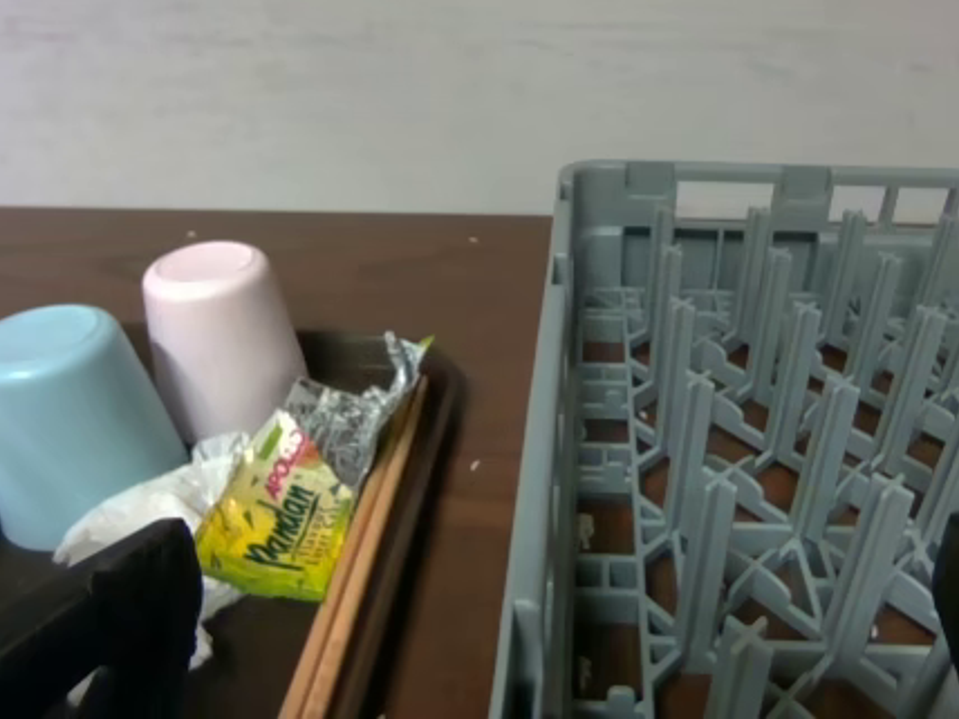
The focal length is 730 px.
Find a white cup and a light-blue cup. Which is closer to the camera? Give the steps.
White cup: at (227, 359), depth ≈ 33.5 cm
Light-blue cup: at (72, 431), depth ≈ 28.1 cm
Comparison: 28.1 < 33.5
Answer: light-blue cup
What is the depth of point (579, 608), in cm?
27.5
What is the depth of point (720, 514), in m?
0.227
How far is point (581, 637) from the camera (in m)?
0.270
